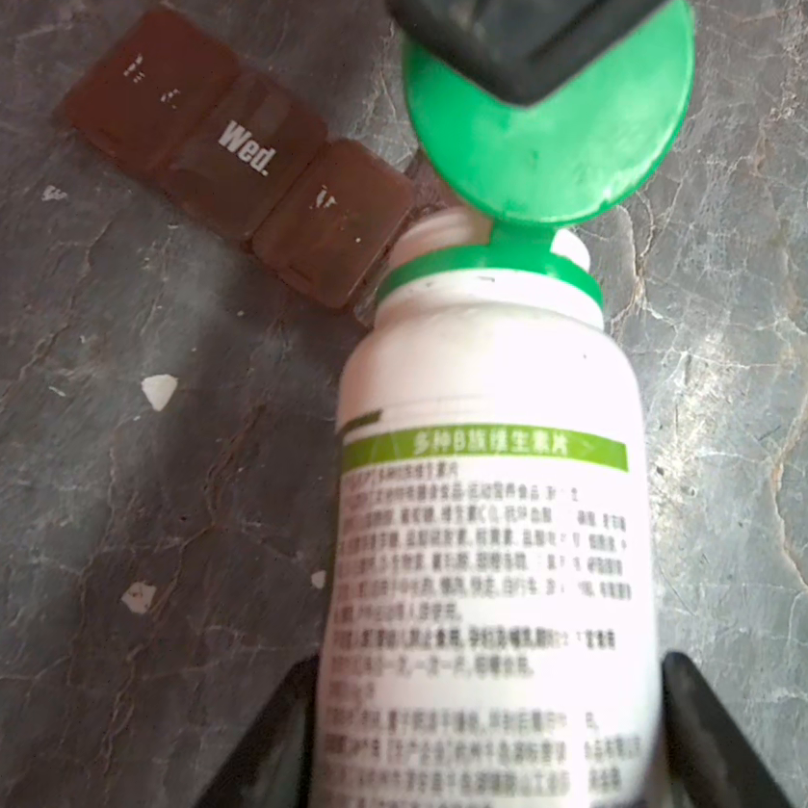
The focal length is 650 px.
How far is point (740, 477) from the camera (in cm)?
20.0
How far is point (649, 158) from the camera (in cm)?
9.3
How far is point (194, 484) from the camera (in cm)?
17.0
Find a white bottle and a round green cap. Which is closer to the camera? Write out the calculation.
White bottle: at (491, 768), depth: about 6.9 cm
Round green cap: at (556, 162), depth: about 9.2 cm
Compare the depths: 6.9 < 9.2
Closer: white bottle
